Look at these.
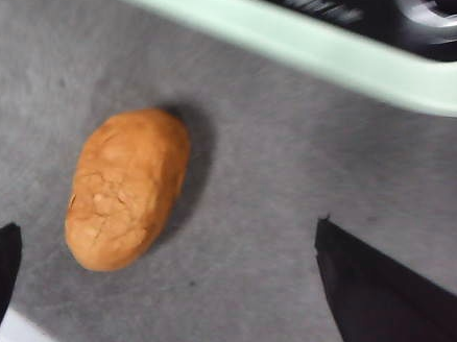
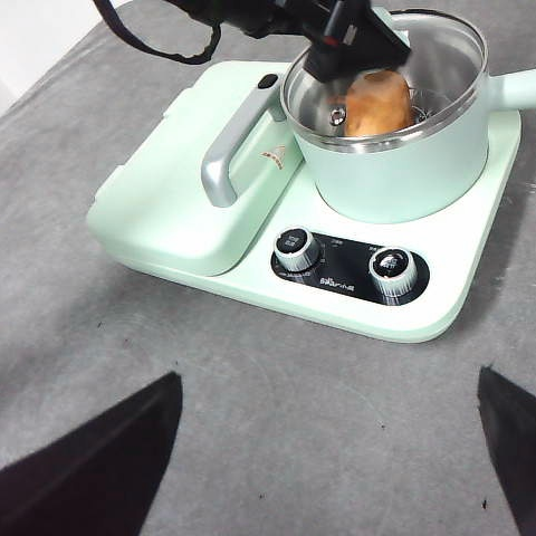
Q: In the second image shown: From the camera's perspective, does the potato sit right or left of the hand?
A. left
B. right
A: B. right
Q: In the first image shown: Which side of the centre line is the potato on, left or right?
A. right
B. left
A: B. left
